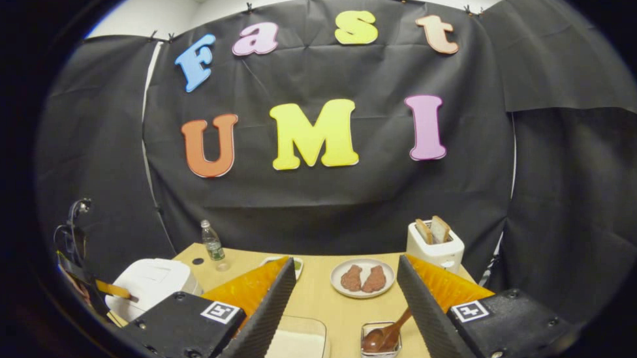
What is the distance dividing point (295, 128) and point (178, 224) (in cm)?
83.5

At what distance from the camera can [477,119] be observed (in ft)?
2.26

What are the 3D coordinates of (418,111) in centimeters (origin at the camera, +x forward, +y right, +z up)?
(74.7, 40.5, 31.7)

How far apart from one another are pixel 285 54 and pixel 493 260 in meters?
1.59

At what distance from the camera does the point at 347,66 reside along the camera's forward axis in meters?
0.76

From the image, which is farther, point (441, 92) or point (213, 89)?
point (213, 89)

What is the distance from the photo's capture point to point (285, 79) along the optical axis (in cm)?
79.5

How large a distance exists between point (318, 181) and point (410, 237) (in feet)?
1.42

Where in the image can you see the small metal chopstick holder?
[379,347]

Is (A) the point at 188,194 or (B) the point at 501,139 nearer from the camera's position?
(B) the point at 501,139

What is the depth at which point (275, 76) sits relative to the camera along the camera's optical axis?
79.4 cm

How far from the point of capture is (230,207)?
2.913 ft

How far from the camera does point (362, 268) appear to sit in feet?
2.05

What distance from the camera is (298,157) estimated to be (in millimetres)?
850

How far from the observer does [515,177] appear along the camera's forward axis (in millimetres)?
651

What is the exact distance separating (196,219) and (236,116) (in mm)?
587

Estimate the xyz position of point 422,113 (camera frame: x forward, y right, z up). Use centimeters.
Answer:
(74.5, 42.2, 30.9)
